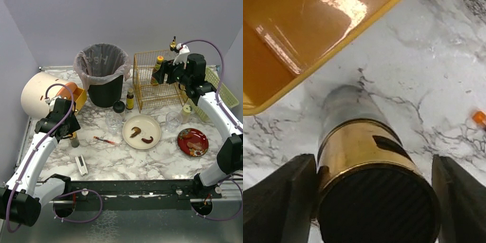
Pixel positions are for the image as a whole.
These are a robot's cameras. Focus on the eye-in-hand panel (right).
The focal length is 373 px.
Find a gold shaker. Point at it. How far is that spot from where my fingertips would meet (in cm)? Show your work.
Where the fingertips would meet: pixel (373, 163), depth: about 14.9 cm
Gold shaker: pixel (359, 131), depth: about 15.4 cm
Forward = object depth - fingertip depth = 15.4 - 14.9 = 0.5 cm
Right of the fingertips: about -0.6 cm
Down from the fingertips: about -1.3 cm
Total distance = sqrt(forward^2 + right^2 + down^2) = sqrt(0.5^2 + (-0.6)^2 + (-1.3)^2) = 1.5 cm
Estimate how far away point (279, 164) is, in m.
0.29
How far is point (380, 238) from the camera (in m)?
0.12
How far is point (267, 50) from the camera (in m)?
0.17
